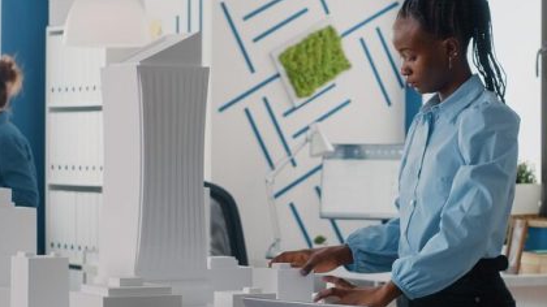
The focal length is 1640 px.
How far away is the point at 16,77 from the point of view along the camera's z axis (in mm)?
6014

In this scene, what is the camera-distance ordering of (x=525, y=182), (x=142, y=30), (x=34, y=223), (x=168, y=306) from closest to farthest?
(x=168, y=306)
(x=34, y=223)
(x=142, y=30)
(x=525, y=182)

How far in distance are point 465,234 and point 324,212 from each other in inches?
142

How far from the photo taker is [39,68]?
7.43 metres

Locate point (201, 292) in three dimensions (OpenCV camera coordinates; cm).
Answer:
(-14, 26, 310)

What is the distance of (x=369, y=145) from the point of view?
6.41 meters

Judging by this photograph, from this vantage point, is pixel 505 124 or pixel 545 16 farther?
pixel 545 16

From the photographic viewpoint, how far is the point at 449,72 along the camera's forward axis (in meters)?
3.14

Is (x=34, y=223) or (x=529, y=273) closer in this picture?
(x=34, y=223)

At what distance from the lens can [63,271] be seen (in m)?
3.06

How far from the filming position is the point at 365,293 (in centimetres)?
297

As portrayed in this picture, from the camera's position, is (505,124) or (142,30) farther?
(142,30)

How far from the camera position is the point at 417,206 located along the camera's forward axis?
316 cm

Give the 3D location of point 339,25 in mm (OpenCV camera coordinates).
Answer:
(279, -545, 6968)

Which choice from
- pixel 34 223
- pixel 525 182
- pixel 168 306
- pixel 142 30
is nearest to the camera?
pixel 168 306

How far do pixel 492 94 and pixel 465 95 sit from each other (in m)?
0.05

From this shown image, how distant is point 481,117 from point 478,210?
190 mm

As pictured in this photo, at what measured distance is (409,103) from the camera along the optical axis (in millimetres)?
7146

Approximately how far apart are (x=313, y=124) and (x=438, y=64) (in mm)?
3707

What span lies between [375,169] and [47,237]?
1.72 m

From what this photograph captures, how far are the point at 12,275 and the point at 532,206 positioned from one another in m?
3.69

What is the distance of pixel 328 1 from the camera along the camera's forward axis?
22.8ft

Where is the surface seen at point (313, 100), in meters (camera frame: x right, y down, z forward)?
(0.17, -0.22, 6.93)
